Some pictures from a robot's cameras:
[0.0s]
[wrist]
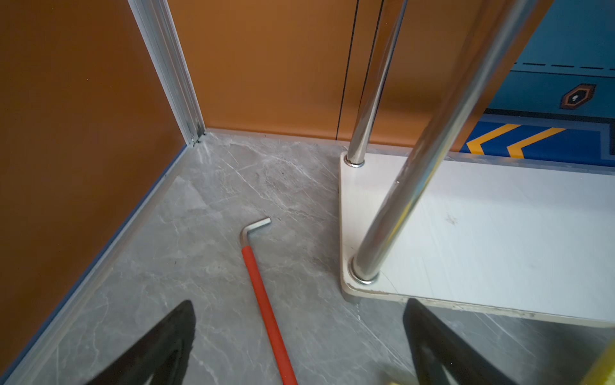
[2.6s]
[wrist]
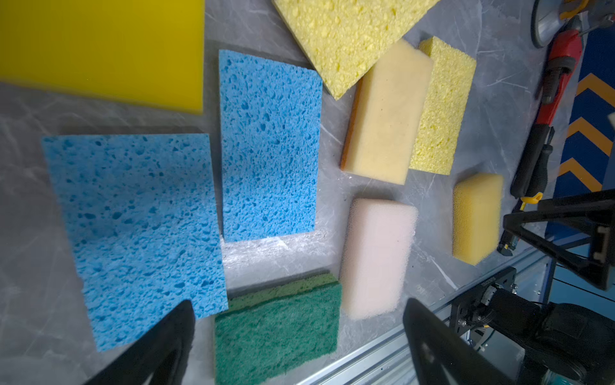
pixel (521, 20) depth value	29.9 centimetres.
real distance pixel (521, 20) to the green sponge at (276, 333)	48.2 centimetres.
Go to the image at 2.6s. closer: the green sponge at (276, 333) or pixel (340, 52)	Pixel (340, 52).
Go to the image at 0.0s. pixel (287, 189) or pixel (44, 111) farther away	Pixel (287, 189).
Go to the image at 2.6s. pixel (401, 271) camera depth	23.6 centimetres.
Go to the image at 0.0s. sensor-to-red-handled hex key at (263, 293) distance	24.8 centimetres.
